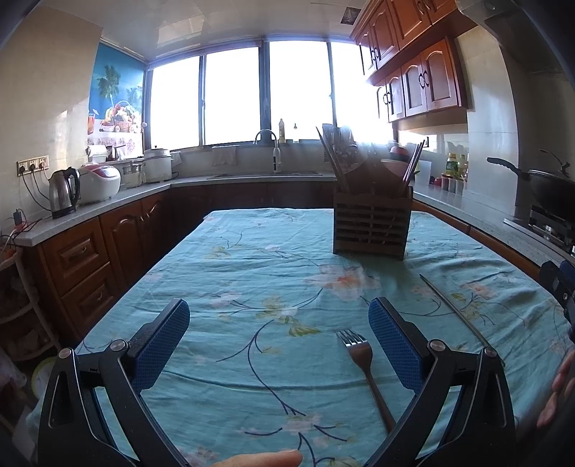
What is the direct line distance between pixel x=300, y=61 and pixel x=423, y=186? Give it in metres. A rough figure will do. about 1.69 m
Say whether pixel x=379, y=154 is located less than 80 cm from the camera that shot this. no
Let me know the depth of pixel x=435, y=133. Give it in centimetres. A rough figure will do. about 123 cm
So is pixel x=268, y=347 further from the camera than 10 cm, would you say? yes
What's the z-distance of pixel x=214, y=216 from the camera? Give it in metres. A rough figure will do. about 0.68 m
